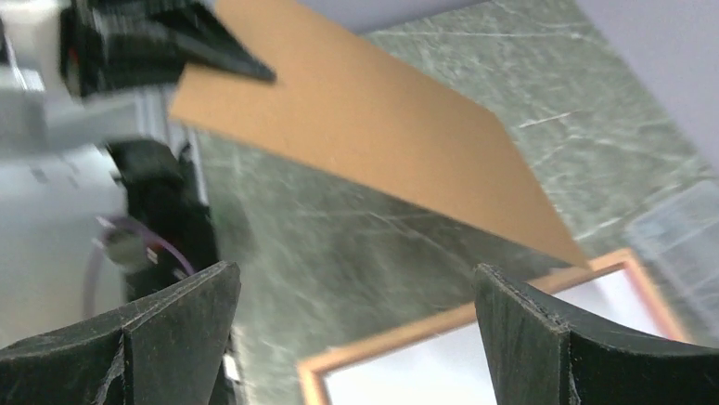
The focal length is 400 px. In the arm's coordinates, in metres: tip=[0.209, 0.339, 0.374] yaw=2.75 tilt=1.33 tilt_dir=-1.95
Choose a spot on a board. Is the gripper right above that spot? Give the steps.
Board: pixel (369, 120)
Going straight down, the gripper lands at: (387, 374)
Gap right in the picture ≈ -0.005 m
Gap up in the picture ≈ 0.184 m
Picture right, in the arm's axes = (cos(yaw), sin(yaw)) = (cos(2.75), sin(2.75)) = (-0.924, 0.382)
Picture up, in the arm's axes = (-sin(yaw), cos(yaw)) = (-0.382, -0.924)
Move = gap right * picture right + gap up * picture up = -0.005 * (-0.924, 0.382) + 0.184 * (-0.382, -0.924) = (-0.066, -0.172) m
Goal = tip + move = (0.209, 0.339) + (-0.066, -0.172) = (0.143, 0.167) m
Distance to move = sqrt((-0.066)^2 + (-0.172)^2) = 0.184 m
Lined up (within 0.02 m)? 0.184 >= 0.02, so no
